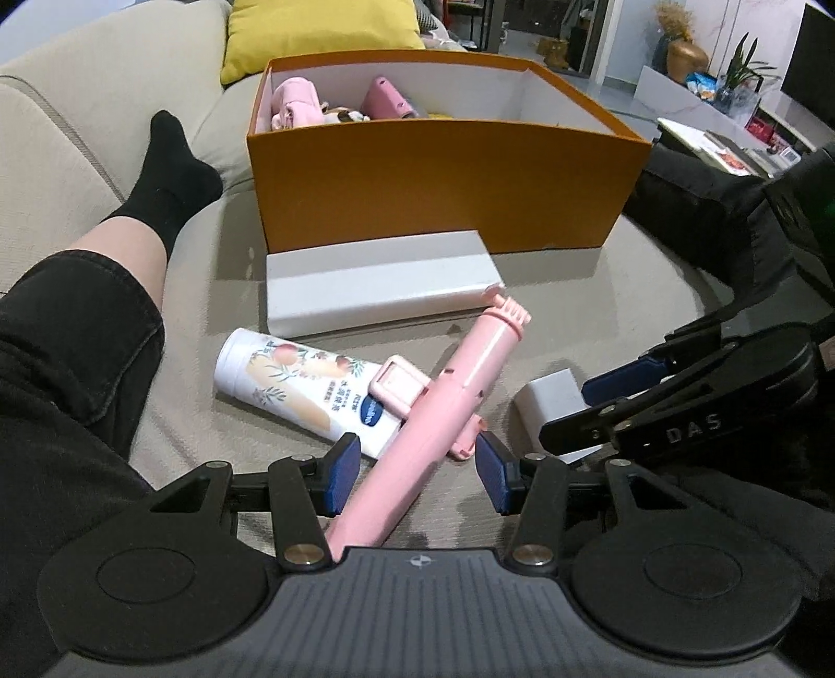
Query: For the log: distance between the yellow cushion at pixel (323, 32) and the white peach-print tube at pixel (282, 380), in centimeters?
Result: Between the yellow cushion at pixel (323, 32) and the white peach-print tube at pixel (282, 380), the distance is 78.5 cm.
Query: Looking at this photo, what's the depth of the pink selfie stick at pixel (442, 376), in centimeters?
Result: The camera sees the pink selfie stick at pixel (442, 376) at a depth of 21.2 cm.
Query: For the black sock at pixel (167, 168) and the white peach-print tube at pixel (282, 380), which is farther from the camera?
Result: Ranking the black sock at pixel (167, 168) and the white peach-print tube at pixel (282, 380) by depth, the farther comes out as the black sock.
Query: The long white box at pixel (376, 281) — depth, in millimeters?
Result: From the viewpoint of this photo, the long white box at pixel (376, 281) is 243 mm away.
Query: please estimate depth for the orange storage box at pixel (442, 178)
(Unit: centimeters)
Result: The orange storage box at pixel (442, 178) appears at a camera distance of 23.4 cm.
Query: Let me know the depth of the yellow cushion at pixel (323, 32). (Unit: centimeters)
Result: The depth of the yellow cushion at pixel (323, 32) is 59.3 cm.
